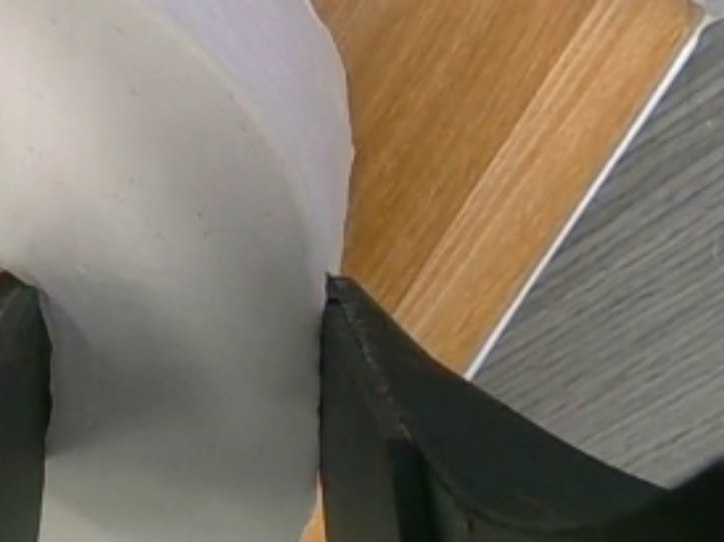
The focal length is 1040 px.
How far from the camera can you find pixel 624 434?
0.789ft

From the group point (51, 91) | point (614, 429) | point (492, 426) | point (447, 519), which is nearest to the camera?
point (447, 519)

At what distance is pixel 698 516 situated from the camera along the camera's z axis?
0.129 ft

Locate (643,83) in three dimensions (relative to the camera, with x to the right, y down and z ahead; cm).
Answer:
(5.9, -4.0, 22.7)

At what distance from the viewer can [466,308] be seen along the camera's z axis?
241mm

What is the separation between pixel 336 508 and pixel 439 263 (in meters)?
0.134

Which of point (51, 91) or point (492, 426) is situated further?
point (51, 91)

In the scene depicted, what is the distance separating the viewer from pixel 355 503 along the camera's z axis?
99 millimetres

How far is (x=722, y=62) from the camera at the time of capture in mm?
233

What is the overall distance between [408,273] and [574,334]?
0.039 meters

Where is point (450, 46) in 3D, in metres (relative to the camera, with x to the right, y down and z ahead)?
(0.020, -0.052, 0.241)

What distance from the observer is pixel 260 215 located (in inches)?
5.02

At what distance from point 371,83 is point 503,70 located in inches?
1.23

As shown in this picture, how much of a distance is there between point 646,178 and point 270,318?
0.434ft

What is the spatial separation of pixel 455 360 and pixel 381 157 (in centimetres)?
5.0

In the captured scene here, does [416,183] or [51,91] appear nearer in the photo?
[51,91]

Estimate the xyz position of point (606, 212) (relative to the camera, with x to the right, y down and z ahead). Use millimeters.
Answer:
(54, -14, 242)

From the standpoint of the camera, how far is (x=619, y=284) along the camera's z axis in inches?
9.50

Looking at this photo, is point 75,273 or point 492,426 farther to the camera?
point 75,273

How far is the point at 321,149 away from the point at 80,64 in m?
0.044

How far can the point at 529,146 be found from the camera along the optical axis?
23.5 cm

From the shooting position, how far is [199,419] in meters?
0.138

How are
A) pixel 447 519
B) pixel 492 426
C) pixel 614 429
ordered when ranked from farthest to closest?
pixel 614 429, pixel 492 426, pixel 447 519
